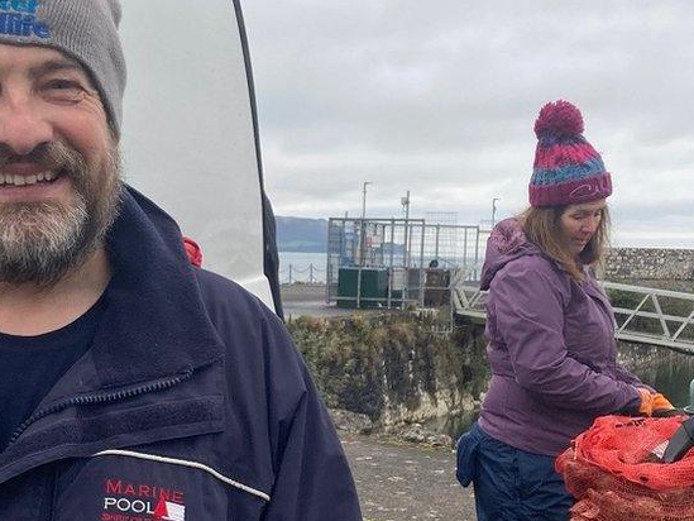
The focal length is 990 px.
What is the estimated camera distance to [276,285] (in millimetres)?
3066

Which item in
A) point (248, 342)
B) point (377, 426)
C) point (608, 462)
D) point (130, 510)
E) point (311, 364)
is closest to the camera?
point (130, 510)

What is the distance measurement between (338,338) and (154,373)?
1612 cm

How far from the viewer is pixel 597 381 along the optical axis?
11.3 ft

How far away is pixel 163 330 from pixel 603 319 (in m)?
2.44

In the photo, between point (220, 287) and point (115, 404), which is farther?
point (220, 287)

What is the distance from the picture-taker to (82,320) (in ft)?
5.43

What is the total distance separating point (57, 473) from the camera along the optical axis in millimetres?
1438

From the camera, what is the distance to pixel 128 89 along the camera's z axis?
8.47 ft

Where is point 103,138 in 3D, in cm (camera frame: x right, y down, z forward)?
(-42, -21, 169)

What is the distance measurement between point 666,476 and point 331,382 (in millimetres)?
14109

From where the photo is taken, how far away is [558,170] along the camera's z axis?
3604 millimetres

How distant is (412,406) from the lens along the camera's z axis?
18991 mm

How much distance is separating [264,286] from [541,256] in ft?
3.71

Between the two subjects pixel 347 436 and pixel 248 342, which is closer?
pixel 248 342

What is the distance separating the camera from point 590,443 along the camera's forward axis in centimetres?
320

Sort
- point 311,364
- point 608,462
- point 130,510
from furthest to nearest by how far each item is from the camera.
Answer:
point 311,364, point 608,462, point 130,510

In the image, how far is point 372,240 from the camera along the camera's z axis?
24.5m

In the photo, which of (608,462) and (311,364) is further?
(311,364)

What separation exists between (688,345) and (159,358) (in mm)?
20309

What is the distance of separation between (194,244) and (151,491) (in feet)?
3.99

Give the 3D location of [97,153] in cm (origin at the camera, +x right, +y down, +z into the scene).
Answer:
(-43, -18, 168)

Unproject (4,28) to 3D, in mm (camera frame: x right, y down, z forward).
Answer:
(-552, -374, 1571)
